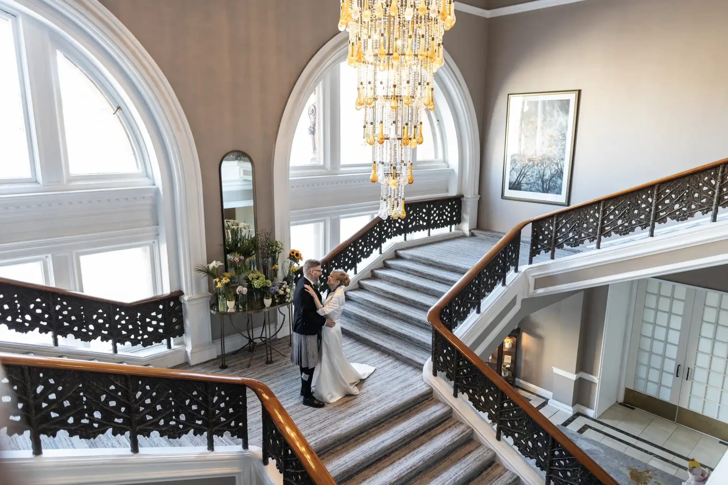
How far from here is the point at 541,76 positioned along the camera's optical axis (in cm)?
966

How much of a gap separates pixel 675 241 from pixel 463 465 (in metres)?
4.06

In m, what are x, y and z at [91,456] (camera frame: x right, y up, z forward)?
(-2.24, -1.76, 4.00)

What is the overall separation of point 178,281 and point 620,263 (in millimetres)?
6360

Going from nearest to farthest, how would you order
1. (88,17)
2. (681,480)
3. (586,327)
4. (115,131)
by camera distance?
(88,17)
(115,131)
(681,480)
(586,327)

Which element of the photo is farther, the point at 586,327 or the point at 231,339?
the point at 586,327

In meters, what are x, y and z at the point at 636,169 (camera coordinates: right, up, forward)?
(4.83, 1.29, 8.61)

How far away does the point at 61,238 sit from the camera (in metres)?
5.96

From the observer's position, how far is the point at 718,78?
755 centimetres

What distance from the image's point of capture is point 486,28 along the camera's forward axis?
10383 mm

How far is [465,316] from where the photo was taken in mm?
6996

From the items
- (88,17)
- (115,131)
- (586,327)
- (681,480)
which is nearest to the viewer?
(88,17)

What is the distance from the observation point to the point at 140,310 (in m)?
6.38

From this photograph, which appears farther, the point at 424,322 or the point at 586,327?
the point at 586,327

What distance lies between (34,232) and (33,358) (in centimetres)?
291

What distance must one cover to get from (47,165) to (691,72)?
31.0 feet

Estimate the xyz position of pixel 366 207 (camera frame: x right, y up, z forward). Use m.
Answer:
(0.04, 0.70, 9.64)

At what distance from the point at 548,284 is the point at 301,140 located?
486cm

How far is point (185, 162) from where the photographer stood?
639cm

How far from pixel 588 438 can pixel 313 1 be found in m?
9.62

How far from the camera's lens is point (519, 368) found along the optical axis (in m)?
11.9

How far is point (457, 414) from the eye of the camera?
6227 mm

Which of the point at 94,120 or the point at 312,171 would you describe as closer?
the point at 94,120
